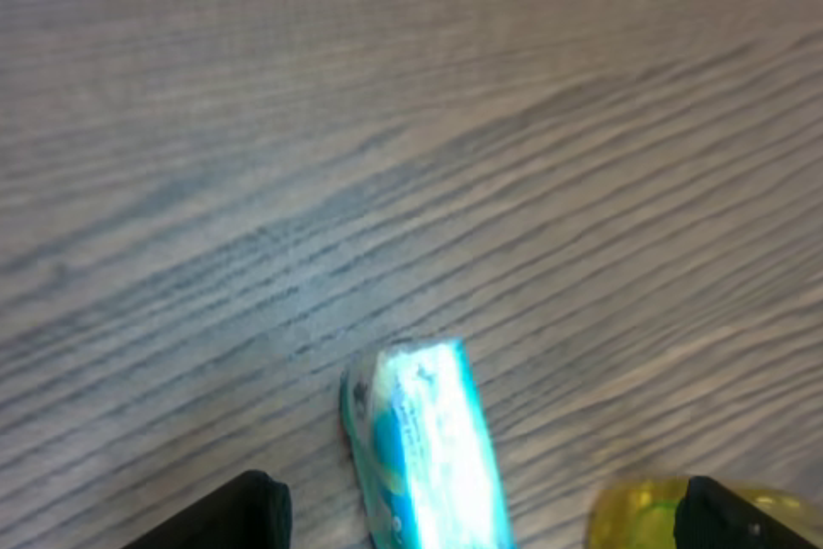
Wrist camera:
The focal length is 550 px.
(1) Side offset from my fingertips to the small teal-and-white packet at [431, 485]? A rough figure will do. Answer in a sentence.
Solution: Centering the tool tip on the small teal-and-white packet at [431, 485] calls for a sideways translation of 0.01 metres to the left.
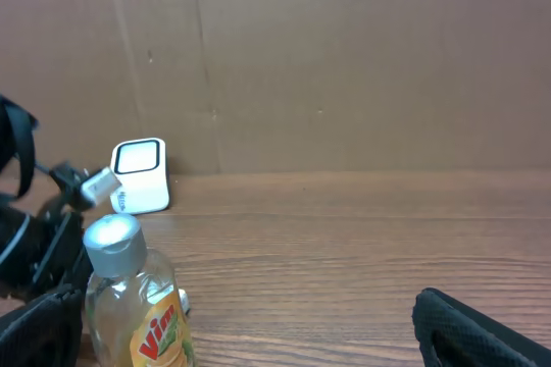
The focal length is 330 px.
(2) Side offset from my fingertips to the Vim bottle? A rough figure will do. Answer in a sentence.
Solution: Centering the tool tip on the Vim bottle calls for a sideways translation of 0.07 metres to the left.
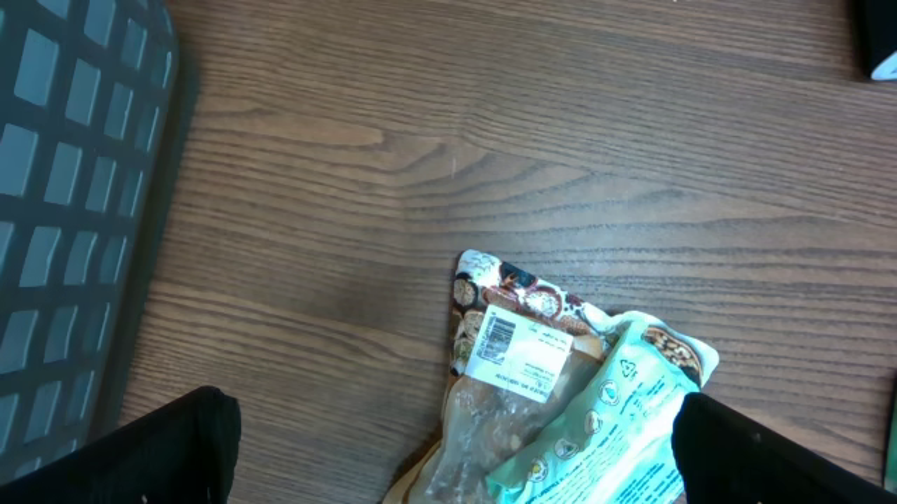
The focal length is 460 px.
(3) Side offset from my fingertips to the teal packet at [615, 419]? A rough figure will do. Answer in a sentence.
Solution: Centering the tool tip on the teal packet at [615, 419] calls for a sideways translation of 0.08 metres to the right.
